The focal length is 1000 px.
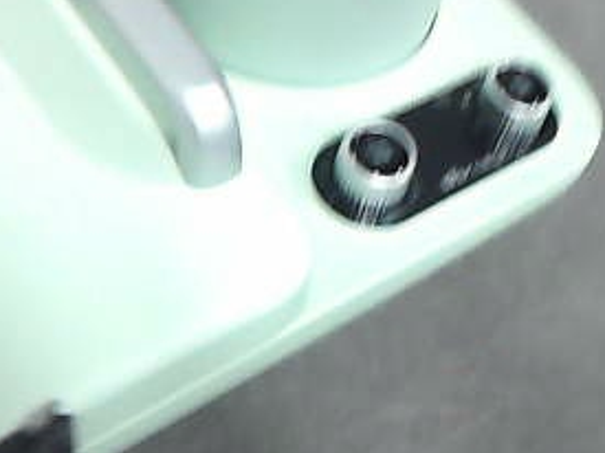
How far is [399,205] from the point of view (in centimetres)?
42.2

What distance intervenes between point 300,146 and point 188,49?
0.281 feet

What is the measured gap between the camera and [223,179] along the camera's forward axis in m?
0.377

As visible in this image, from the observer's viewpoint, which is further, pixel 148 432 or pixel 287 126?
pixel 287 126

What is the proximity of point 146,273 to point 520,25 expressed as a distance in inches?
9.82

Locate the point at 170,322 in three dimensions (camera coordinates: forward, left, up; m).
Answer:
(0.348, 0.045, -0.033)

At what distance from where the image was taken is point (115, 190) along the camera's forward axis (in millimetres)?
371

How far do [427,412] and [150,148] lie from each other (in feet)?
0.548

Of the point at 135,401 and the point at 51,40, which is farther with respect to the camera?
the point at 51,40

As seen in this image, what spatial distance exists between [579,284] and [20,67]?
277 millimetres

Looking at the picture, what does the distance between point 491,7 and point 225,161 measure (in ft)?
0.666

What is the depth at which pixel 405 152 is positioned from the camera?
1.384ft

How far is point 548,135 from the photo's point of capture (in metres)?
0.458

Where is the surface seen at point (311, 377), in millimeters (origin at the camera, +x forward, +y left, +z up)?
(438, -4, -66)

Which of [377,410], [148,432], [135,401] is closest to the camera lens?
[135,401]

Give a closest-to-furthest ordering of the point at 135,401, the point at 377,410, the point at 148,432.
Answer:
the point at 135,401, the point at 148,432, the point at 377,410

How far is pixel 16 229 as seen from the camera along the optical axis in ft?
1.167

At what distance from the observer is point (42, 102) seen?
0.386 meters

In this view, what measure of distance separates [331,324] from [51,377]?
124mm

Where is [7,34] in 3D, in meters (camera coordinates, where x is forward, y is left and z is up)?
(0.401, 0.115, 0.076)

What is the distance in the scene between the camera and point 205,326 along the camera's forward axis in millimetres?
351

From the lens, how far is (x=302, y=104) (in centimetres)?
44.6
